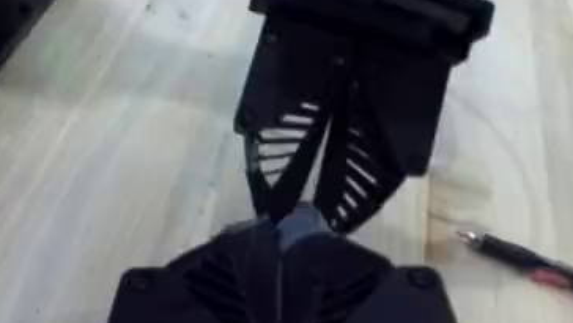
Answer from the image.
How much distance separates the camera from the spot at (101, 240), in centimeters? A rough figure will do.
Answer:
31 centimeters
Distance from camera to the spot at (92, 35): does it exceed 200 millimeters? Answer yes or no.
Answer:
Yes
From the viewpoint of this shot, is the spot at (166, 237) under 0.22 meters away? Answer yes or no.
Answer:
No
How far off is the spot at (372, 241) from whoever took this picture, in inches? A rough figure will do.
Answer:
14 inches
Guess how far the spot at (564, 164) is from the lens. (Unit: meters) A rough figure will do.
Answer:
0.44 meters
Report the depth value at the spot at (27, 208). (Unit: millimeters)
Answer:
310 millimeters
